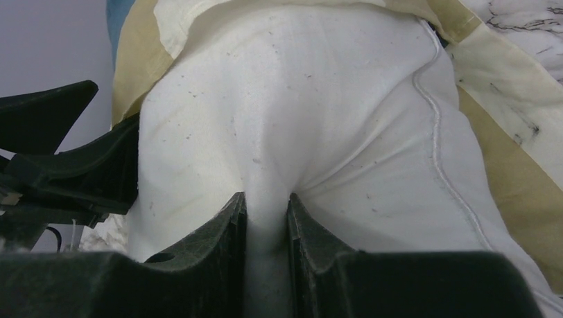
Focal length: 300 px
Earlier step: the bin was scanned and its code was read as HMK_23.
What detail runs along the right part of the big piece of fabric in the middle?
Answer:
A raised, stitched-looking seam runs down it.
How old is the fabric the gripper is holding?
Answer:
Can't tell from the photo.
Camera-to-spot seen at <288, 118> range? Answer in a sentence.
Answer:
The z-distance from the camera to the spot seen at <288, 118> is 5.2 inches.
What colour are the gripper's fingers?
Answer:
The gripper's fingers are black.
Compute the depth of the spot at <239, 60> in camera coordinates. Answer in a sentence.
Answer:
The distance from the camera to the spot at <239, 60> is 5.9 inches.
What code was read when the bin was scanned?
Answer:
The bin's code was read as HMK_23.
